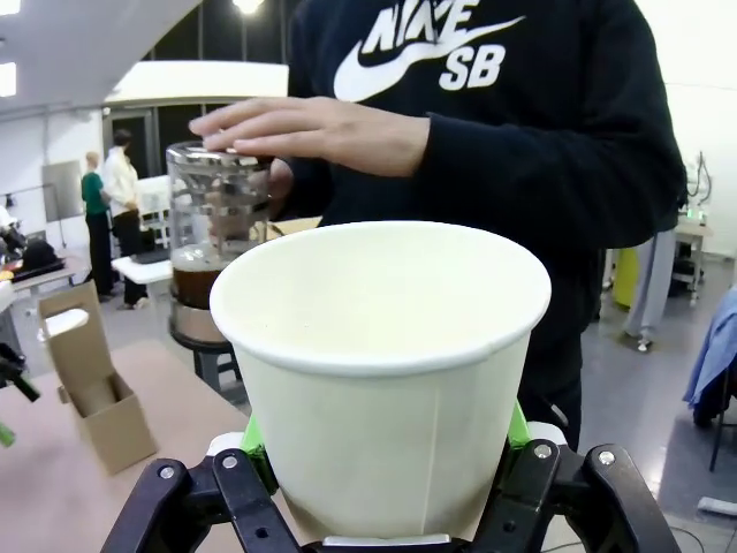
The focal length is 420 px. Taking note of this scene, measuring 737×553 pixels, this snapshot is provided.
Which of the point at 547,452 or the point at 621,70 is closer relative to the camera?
the point at 547,452

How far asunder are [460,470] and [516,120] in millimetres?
337

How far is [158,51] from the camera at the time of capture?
4689mm

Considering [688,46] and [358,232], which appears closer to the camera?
[358,232]

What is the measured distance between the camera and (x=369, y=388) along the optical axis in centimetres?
6.7

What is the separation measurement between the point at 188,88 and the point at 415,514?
661.4 centimetres

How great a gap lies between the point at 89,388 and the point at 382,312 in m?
0.526

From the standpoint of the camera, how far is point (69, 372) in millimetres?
445

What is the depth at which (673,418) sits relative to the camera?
64.29 inches

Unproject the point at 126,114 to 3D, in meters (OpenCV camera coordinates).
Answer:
(-3.503, -2.501, 5.012)

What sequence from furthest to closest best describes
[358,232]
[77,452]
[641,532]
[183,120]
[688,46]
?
1. [183,120]
2. [688,46]
3. [77,452]
4. [358,232]
5. [641,532]

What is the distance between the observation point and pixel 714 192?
3.742 m

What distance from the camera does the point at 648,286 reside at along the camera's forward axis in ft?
7.505

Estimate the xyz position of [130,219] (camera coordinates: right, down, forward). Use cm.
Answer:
(-240.5, -68.9, 375.3)

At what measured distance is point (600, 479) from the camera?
0.079m

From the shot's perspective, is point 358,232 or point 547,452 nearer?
point 547,452

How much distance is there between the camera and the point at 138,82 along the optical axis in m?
4.795

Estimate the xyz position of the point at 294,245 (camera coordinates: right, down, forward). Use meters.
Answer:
(-0.022, -0.012, 0.123)

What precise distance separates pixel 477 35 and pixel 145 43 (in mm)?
4645

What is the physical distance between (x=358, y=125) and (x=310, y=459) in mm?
261

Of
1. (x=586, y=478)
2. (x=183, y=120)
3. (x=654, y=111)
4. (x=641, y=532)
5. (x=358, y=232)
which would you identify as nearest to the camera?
(x=641, y=532)

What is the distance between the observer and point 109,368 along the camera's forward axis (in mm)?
497

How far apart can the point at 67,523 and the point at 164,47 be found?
20.438 ft
